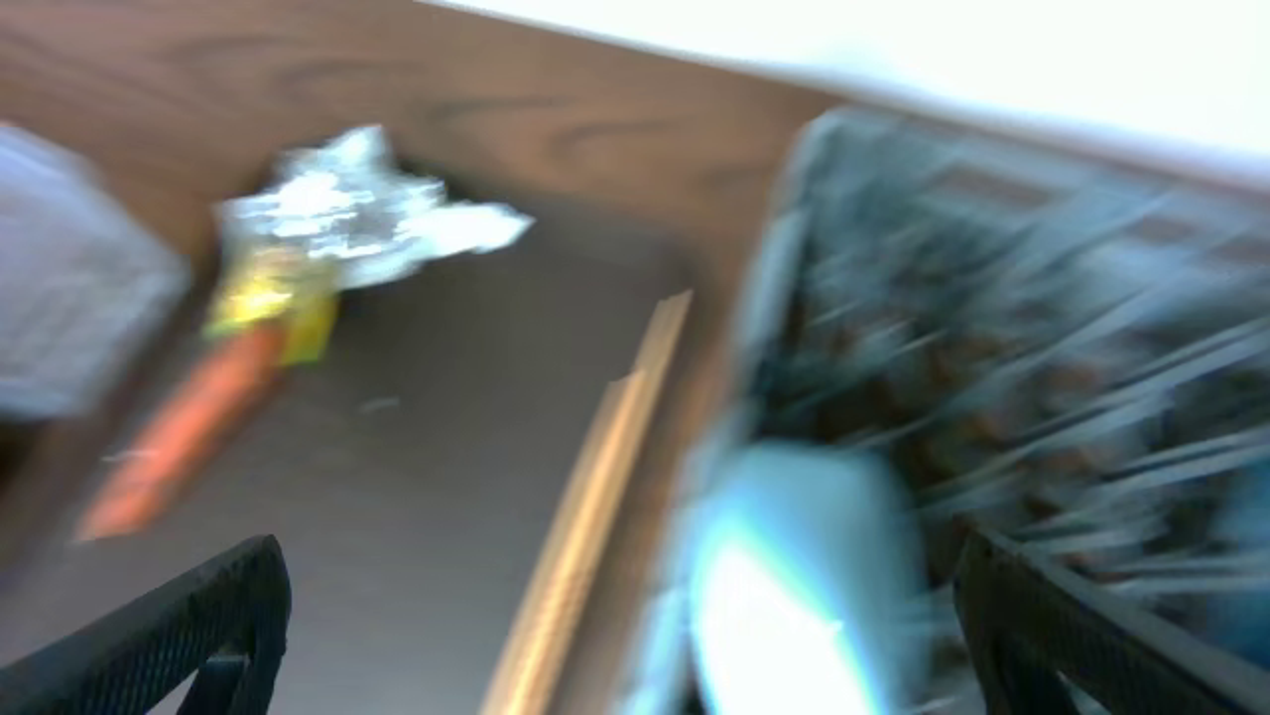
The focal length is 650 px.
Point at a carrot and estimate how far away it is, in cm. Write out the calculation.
Location: (219, 394)
Endpoints: (94, 537), (275, 326)
Apparent size = √((275 − 94)² + (537 − 326)²) = 278 px
Physical size ≈ 14.6 cm
Depth = focal length × physical size / apparent size = 650 × 14.6 / 278 = 34.1 cm
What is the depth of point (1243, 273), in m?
0.321
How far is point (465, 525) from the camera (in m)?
0.343
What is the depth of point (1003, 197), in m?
0.335
